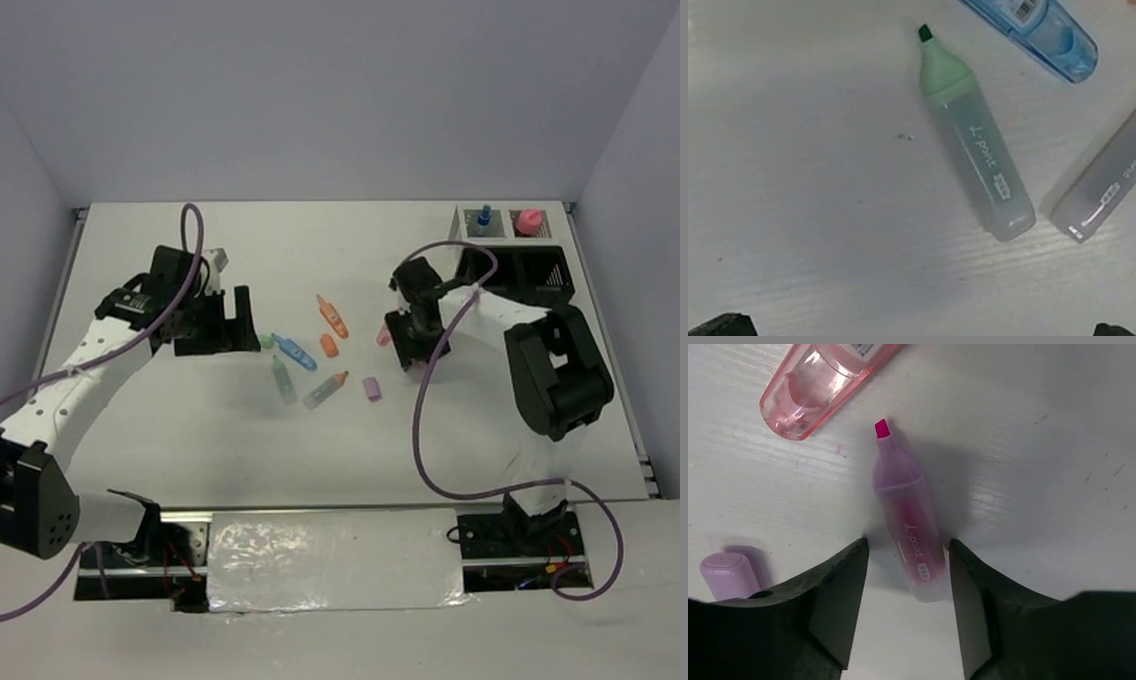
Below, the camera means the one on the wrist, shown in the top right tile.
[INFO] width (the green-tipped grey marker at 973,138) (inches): 0.9
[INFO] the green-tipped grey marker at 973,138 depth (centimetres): 27.4
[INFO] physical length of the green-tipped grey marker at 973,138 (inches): 4.1
